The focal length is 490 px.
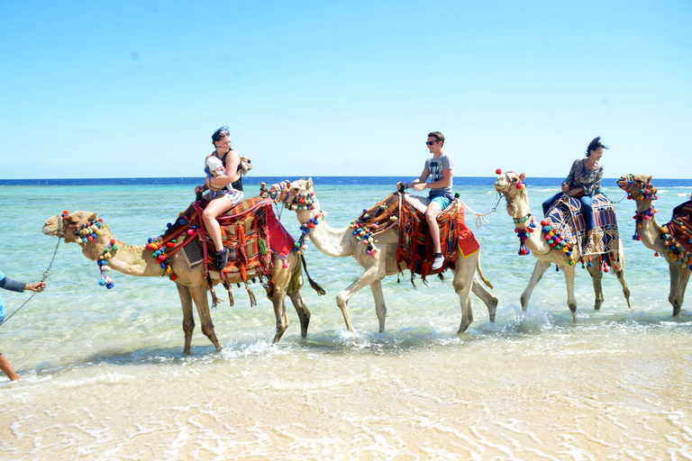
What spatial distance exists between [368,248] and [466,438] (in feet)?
9.47

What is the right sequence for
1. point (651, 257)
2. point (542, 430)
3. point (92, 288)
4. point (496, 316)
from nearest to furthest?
1. point (542, 430)
2. point (496, 316)
3. point (92, 288)
4. point (651, 257)

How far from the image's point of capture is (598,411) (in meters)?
4.36

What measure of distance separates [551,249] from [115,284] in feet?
27.8

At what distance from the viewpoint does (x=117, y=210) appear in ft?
88.8

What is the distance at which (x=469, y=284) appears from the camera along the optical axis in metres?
6.84

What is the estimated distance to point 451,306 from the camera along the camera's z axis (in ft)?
28.8

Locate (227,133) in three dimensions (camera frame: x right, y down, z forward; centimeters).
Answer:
(-137, -112, 571)

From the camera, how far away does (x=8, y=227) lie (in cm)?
1798

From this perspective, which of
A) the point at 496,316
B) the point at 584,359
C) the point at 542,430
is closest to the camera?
the point at 542,430

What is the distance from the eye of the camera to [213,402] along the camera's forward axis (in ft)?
15.6

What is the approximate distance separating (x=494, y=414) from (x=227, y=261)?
3.35m

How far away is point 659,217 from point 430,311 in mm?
17981

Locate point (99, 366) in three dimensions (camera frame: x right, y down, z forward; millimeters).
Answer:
(-2931, 1624, 5863)

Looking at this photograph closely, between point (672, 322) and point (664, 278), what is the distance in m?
3.89

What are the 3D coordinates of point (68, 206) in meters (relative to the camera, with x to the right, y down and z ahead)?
(-17.34, -1.49, 30.84)

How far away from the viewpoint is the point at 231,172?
557 cm

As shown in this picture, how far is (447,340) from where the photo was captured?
675 cm

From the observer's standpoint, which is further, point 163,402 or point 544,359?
point 544,359

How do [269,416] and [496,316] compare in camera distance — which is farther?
[496,316]

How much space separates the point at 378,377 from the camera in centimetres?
532

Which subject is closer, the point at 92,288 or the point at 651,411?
the point at 651,411

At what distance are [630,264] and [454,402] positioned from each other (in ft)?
31.1
